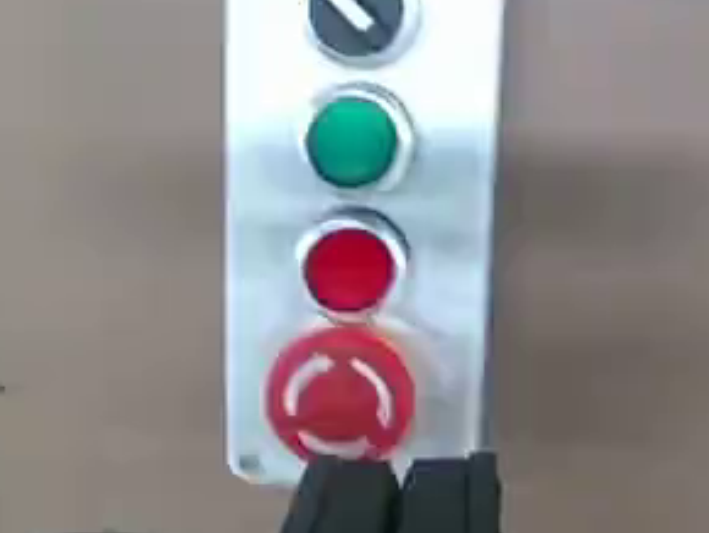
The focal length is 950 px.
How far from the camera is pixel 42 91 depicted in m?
0.328

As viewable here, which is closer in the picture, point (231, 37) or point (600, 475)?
point (231, 37)

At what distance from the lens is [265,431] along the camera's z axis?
27.0cm

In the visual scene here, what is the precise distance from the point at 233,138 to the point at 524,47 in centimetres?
10.6

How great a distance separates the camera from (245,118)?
9.84 inches

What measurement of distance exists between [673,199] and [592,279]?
38mm

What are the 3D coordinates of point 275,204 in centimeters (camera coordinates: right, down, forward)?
(-2.0, -1.7, 25.4)

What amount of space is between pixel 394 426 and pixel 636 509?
5.35 inches

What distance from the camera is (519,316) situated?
1.061ft

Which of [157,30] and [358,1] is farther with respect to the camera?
[157,30]

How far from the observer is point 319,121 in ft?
0.777

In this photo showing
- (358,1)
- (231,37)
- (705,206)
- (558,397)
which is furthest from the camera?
(558,397)

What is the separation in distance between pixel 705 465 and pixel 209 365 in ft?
0.589

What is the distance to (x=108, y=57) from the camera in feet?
1.055

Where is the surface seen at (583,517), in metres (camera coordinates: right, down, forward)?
(0.083, 0.090, 0.340)

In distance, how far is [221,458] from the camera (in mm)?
354

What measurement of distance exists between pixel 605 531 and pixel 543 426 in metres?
0.047

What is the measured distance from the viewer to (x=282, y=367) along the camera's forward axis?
24.6 cm

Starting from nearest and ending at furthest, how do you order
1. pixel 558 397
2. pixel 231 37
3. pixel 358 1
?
pixel 358 1, pixel 231 37, pixel 558 397

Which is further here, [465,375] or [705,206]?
[705,206]

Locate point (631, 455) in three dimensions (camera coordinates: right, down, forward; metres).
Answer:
(0.099, 0.067, 0.331)

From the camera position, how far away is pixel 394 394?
24.6cm

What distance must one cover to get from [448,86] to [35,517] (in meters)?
0.237
